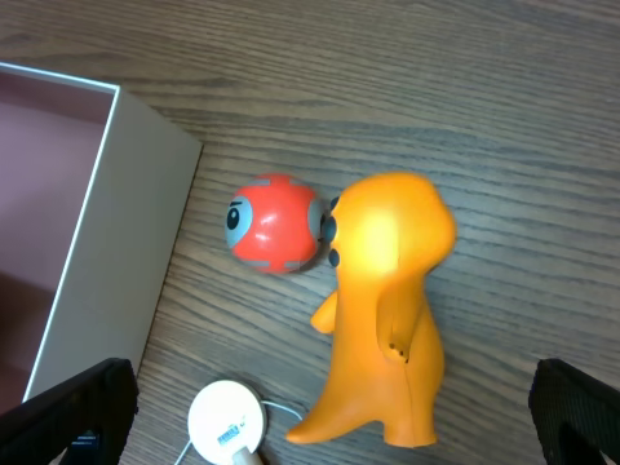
Lateral shift needed to align the end effector with the blue eye located at (239,221)? Tell me briefly.
=> Should be 48mm left.
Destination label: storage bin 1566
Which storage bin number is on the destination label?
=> The destination label says storage bin 1566.
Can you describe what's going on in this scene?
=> An orange dinosaur-like figure lies on a dark wood-grain surface beside a red ball with cartoon eyes. A round white object with a thin cord is near the bottom, and part of an open box shows on the left. Black gripper tips are visible at the lower corners.
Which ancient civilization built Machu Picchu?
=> Machu Picchu was built by the Inca in the 15th century.
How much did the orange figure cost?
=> I can't tell from the photo.
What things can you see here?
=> Orange dinosaur-like figure, red ball with eyes, round white object with a cord, open box, black gripper tips, wood-grain surface.
how far in front of the tool tip is the blue eye located at (239,221), along the approach
Tell me briefly.
=> Around 138mm to go.
